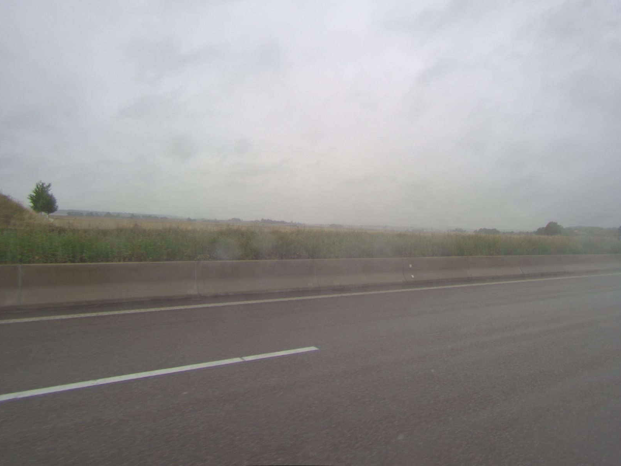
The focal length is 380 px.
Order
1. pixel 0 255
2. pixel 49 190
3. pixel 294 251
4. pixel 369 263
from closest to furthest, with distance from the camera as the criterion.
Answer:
1. pixel 0 255
2. pixel 294 251
3. pixel 369 263
4. pixel 49 190

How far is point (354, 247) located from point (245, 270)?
422 cm

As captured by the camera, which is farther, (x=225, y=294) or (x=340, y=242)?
(x=340, y=242)

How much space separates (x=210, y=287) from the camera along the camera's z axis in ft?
30.3

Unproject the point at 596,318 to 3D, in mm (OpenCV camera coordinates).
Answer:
(6711, 1930, 9283)

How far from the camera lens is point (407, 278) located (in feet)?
42.4

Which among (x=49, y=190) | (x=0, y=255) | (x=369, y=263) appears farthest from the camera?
(x=49, y=190)

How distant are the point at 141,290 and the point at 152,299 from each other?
0.98ft

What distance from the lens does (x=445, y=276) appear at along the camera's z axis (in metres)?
14.0

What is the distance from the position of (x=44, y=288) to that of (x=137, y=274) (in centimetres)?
176

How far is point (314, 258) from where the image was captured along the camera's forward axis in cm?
1128

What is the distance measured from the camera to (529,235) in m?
19.1

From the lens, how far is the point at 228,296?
947 cm

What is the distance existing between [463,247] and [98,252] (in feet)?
42.8

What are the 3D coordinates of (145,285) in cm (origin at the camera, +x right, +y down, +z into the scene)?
(-374, 114, 849)

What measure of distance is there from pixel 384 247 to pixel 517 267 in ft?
23.5

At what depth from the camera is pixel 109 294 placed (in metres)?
8.02

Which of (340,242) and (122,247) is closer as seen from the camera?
(122,247)

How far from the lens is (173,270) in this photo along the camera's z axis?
886cm

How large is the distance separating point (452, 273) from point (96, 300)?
11694 millimetres

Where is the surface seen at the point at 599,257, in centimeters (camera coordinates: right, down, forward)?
(680, 55, 933)

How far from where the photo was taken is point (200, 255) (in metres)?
9.52

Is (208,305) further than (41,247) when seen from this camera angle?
Yes
